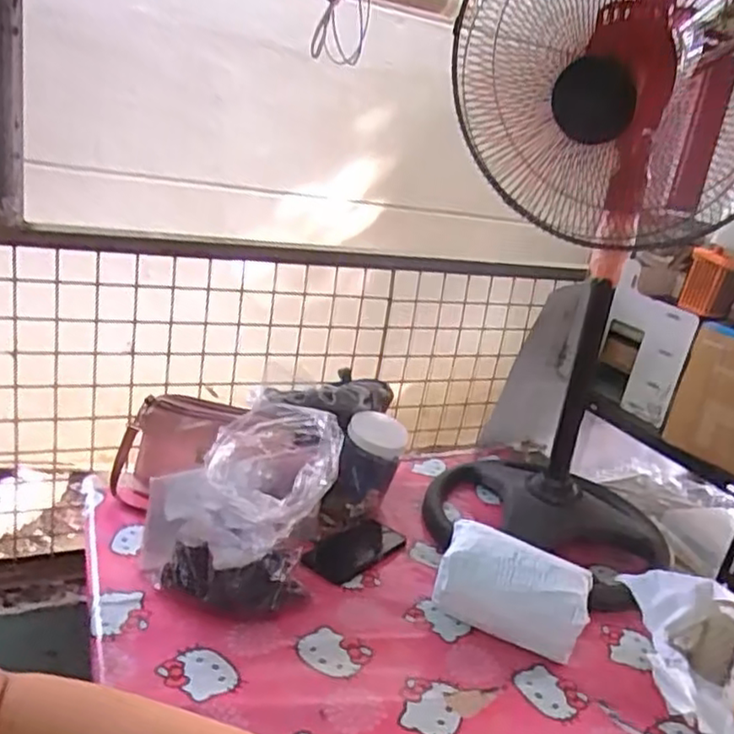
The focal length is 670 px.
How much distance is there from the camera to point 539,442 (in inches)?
56.42

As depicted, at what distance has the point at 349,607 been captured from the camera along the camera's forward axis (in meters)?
0.887

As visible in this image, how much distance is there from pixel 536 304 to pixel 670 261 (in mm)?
261

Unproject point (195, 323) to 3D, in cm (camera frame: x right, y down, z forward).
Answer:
(-27.3, -6.9, 107.1)

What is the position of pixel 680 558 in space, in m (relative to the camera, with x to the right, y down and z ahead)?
(0.527, 0.323, 1.134)

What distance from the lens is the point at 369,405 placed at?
1.074 meters

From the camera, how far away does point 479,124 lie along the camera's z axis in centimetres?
92.0

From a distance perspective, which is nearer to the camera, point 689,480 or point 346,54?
point 689,480

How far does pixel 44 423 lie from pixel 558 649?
796 mm

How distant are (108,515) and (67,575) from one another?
19.4cm

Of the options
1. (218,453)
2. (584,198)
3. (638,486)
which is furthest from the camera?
(638,486)

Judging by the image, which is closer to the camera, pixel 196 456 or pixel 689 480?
pixel 196 456

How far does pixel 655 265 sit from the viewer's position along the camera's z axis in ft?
4.316

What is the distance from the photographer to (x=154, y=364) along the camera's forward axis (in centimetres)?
106.2

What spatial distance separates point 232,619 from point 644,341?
0.876 m

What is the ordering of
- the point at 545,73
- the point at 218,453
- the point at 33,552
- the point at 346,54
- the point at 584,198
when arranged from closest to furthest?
the point at 218,453 < the point at 584,198 < the point at 33,552 < the point at 545,73 < the point at 346,54

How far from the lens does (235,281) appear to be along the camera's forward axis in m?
1.076

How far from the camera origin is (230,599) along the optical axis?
78.8cm

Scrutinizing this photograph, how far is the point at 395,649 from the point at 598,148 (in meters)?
0.672

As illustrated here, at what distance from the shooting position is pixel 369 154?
7.346 feet

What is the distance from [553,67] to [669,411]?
0.634 m

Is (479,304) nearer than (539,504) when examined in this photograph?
No

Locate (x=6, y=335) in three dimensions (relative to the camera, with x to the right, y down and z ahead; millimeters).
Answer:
(-514, -45, 961)
